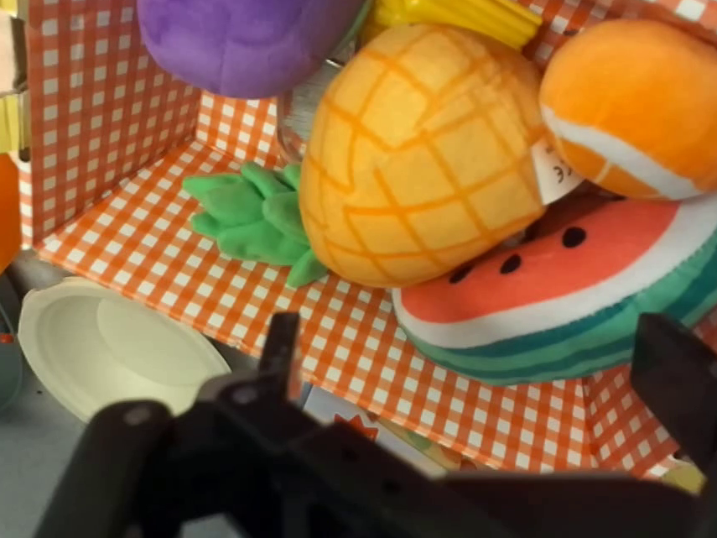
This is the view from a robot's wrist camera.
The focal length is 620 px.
Operator: Quick one: is the plush at (417,179) under 2 inches wide? Answer yes or no.
Robot: No
Operator: I'd like to know which is nearer the camera: the toy at (647,97) or the plush at (417,179).
Robot: The toy
Operator: Distance of the watermelon slice at (525,320) from the lens (inches)?
Robot: 7.7 inches
